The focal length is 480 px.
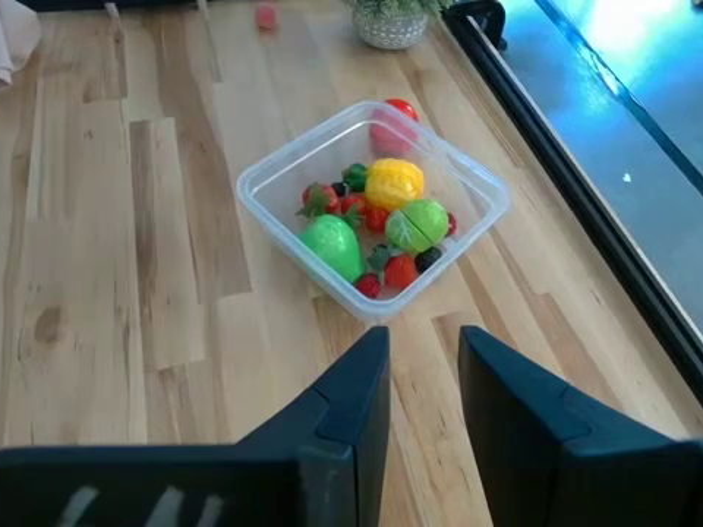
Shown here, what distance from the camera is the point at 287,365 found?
1.211ft

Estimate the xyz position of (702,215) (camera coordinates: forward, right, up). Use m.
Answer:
(1.772, 1.380, 0.187)

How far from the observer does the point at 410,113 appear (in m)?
0.495

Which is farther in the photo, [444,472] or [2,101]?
[2,101]

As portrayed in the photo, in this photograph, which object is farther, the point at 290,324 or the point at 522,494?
the point at 290,324

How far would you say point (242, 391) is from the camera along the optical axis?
0.356m

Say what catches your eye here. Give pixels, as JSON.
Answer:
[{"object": "clear tupperware", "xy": [374, 198]}]

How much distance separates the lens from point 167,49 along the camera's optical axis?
0.585 meters

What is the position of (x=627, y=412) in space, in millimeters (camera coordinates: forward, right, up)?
(363, 221, -119)

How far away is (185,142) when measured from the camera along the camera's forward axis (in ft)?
1.629

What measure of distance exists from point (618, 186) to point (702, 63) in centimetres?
121.1

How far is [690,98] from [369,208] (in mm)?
2529

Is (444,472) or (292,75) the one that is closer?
(444,472)

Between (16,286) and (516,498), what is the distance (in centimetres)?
43.7

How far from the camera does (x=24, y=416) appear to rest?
13.30 inches

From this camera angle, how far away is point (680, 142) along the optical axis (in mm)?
2006

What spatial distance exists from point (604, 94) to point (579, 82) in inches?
5.06

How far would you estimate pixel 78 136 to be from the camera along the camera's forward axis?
493 millimetres
